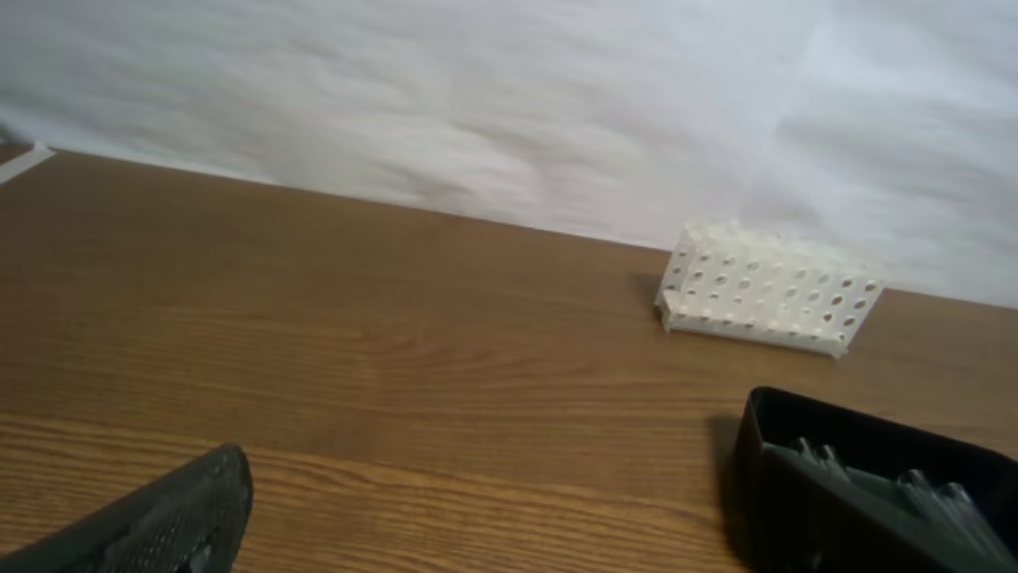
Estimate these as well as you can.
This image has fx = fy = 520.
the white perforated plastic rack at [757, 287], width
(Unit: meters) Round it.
Around 0.10 m across.
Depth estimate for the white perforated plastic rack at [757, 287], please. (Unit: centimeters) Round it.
Close to 46 cm.
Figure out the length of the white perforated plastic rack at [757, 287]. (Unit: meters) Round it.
Estimated 0.19 m.
